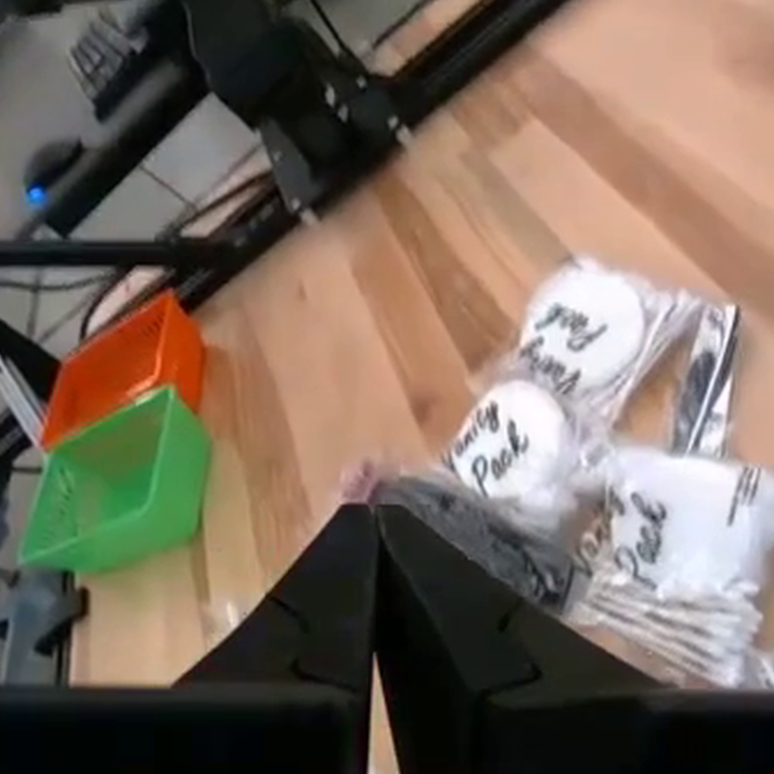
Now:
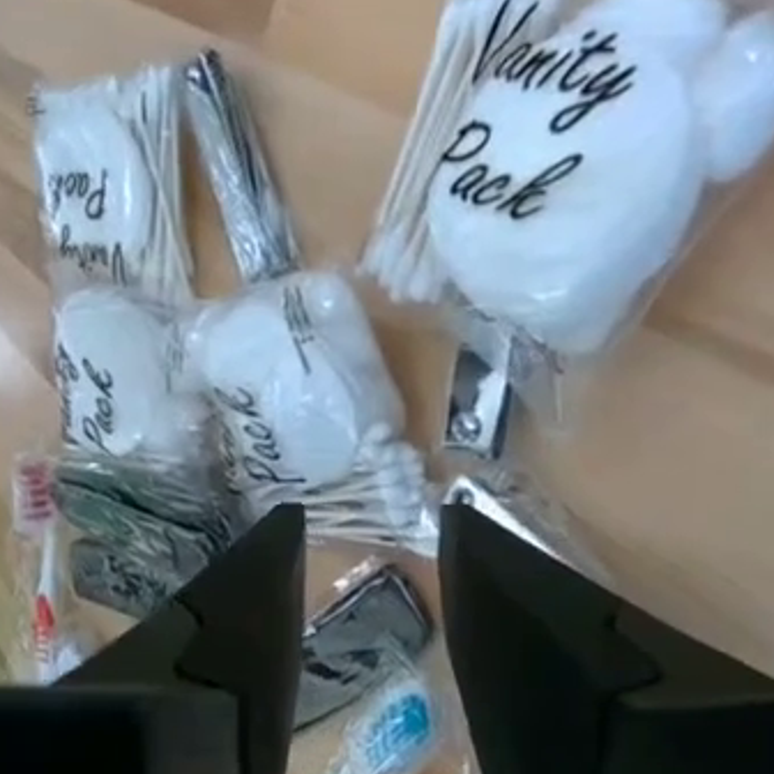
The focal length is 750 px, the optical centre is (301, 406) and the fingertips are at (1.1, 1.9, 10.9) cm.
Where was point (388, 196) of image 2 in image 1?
out of view
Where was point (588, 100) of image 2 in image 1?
out of view
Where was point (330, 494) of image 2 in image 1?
[675, 610]
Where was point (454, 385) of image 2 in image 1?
out of view
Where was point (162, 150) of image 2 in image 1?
[658, 340]
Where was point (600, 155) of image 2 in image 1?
out of view
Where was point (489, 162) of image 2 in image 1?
out of view
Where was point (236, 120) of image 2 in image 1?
[729, 356]
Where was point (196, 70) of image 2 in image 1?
[720, 313]
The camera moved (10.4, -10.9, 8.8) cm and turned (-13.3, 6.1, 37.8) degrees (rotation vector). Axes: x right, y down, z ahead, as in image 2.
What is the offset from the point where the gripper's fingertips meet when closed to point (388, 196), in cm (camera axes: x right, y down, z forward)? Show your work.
Same point in image 1: out of view, so can't triangulate
Estimated depth ~ 19.8 cm
Right of the camera = (x - centre x) * depth / focal length = (388 - 301) * 19.8 / 750 = 2.3 cm
Down from the camera = (y - centre y) * depth / focal length = (196 - 406) * 19.8 / 750 = -5.5 cm
From the fingertips = (right, down, depth) - fingertips = (2.3, -5.5, 19.8) - (1.1, 1.9, 10.9) = (1.2, -7.4, 8.9) cm
Between the fingers? no
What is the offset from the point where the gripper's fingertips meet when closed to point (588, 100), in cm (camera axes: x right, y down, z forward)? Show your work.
Same point in image 1: out of view, so can't triangulate
Estimated depth ~ 14.9 cm
Right of the camera = (x - centre x) * depth / focal length = (588 - 301) * 14.9 / 750 = 5.7 cm
Down from the camera = (y - centre y) * depth / focal length = (100 - 406) * 14.9 / 750 = -6.1 cm
From the fingertips = (right, down, depth) - fingertips = (5.7, -6.1, 14.9) - (1.1, 1.9, 10.9) = (4.6, -8.0, 4.0) cm
Between the fingers? no
